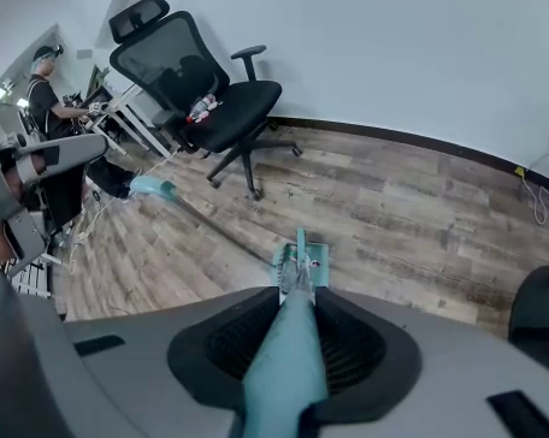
Question: How far away does the spot at pixel (x=381, y=122) sit from the point where this was shot? A rough figure will do. Tell me briefly.
Answer: Somewhere near 85cm.

Question: what depth is the spot at pixel (x=273, y=35) at
A rough figure will do. Answer in a sentence.
Answer: I'd say 69cm.

Question: Is the spot at pixel (x=246, y=47) at less than 40cm from the camera? Answer yes or no.
Answer: no

Question: Find the depth of the spot at pixel (x=241, y=288). A rough figure will do. Answer in a sentence.
Answer: I'd say 90cm.

